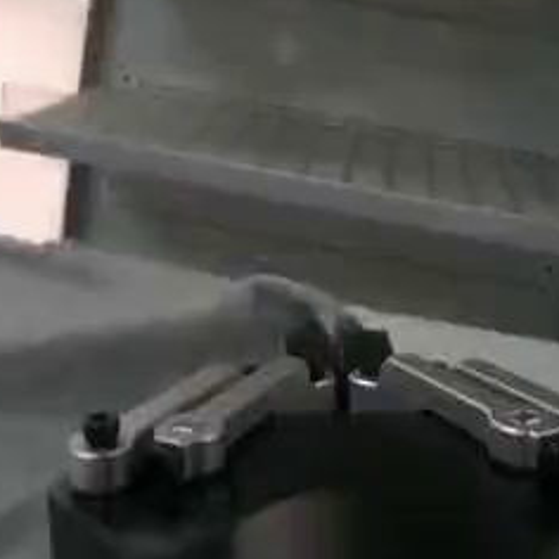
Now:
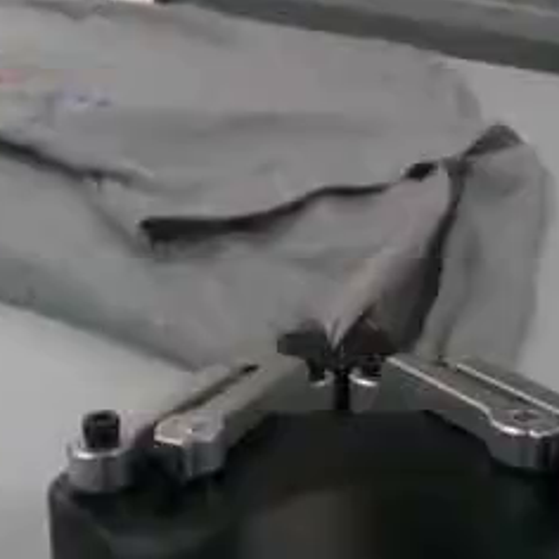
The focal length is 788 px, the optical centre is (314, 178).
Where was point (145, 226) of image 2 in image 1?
out of view
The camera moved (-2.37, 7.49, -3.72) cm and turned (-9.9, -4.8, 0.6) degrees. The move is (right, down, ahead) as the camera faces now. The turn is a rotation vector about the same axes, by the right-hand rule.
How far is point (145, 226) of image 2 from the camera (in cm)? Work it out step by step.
Match in image 1: out of view, so can't triangulate
Depth by eye ≈ 27.7 cm
